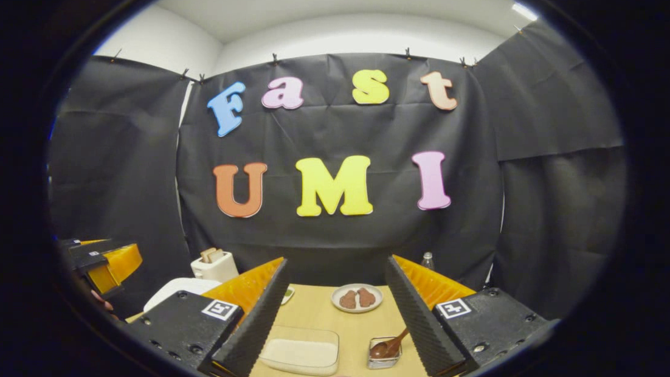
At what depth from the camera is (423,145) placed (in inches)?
35.33

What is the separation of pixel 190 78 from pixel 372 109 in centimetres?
115.0

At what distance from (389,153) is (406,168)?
11.8 centimetres

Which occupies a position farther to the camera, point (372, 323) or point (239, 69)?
point (239, 69)

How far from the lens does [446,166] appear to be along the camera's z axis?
0.865 metres

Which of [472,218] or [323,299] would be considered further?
[472,218]

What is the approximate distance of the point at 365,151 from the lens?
0.925m

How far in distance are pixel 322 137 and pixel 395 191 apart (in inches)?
18.33

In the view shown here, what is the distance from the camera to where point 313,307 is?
2.015ft

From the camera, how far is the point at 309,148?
3.080ft

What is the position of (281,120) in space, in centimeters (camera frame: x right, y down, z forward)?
(-28.2, -41.0, 94.7)

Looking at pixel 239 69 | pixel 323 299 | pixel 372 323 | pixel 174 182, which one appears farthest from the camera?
pixel 239 69

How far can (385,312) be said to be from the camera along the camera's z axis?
1.801 ft

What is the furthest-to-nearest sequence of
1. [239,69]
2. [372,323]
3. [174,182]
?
[239,69] > [174,182] > [372,323]

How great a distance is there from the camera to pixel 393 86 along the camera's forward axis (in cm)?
93.7

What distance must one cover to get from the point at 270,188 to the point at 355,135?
1.697 feet

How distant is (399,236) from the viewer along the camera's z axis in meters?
0.858

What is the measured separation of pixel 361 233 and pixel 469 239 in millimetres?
601

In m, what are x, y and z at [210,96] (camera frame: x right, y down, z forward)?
(-0.751, -0.617, 0.864)

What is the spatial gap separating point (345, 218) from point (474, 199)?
69.9cm

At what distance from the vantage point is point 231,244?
906 millimetres

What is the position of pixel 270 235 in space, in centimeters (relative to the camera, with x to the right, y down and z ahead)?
(-32.1, 26.3, 90.7)
